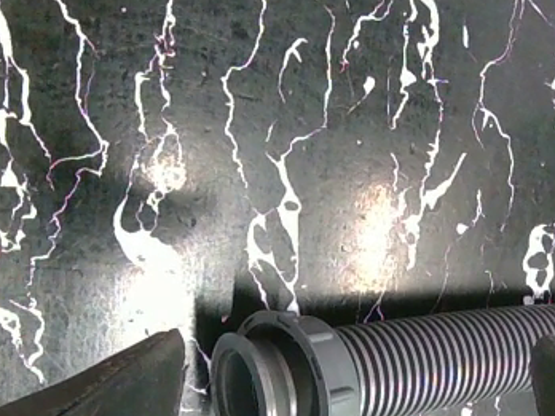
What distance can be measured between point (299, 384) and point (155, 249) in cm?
8.0

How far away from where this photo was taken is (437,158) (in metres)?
0.305

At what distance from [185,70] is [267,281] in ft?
0.309

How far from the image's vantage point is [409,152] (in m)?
0.298

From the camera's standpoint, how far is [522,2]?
1.025ft

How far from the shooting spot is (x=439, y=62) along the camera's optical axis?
0.298 metres

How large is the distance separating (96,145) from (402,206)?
0.141 metres

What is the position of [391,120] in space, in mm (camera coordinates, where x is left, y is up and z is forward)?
(-54, 41, 292)

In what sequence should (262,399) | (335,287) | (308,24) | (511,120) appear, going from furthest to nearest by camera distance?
(511,120) > (335,287) > (308,24) > (262,399)

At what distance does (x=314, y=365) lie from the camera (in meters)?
0.230

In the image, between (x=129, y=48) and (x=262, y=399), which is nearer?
(x=262, y=399)

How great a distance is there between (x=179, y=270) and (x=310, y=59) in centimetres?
10.5

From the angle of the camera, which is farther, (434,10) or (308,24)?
(434,10)

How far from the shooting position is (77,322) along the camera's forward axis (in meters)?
0.251

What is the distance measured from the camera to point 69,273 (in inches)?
9.74

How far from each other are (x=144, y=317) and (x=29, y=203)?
0.062 meters

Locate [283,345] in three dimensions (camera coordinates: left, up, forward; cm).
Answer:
(-0.2, -5.3, 23.9)

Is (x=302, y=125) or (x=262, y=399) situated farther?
(x=302, y=125)

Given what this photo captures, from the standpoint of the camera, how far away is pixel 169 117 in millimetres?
255

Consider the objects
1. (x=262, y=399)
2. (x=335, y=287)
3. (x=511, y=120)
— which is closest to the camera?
(x=262, y=399)

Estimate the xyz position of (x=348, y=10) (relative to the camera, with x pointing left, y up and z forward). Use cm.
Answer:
(-3.2, 8.6, 27.8)

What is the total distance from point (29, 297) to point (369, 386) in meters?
0.134

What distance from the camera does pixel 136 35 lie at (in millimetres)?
247
